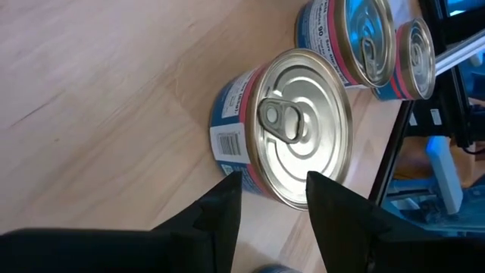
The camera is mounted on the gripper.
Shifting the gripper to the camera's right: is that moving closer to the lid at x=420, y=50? yes
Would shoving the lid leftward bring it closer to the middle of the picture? yes
